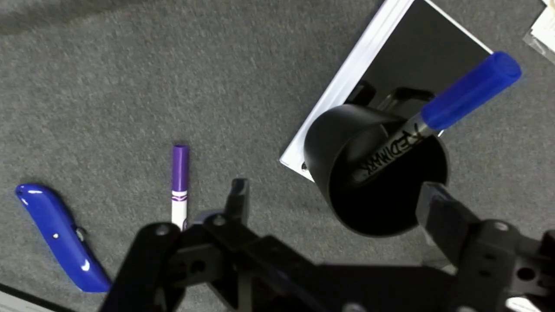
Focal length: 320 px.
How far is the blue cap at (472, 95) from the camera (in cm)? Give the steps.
Actual size ~ 1.5 cm
Edge pixels: (460, 78), (480, 105)
Size in pixels = sqrt((480 - 460)**2 + (105 - 78)**2) = 34 px
Depth = focal length * actual size / size in pixels = 320 * 1.5 / 34 = 14.1 cm
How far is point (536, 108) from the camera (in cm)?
32.9
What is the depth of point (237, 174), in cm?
32.8
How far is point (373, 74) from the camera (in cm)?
29.6
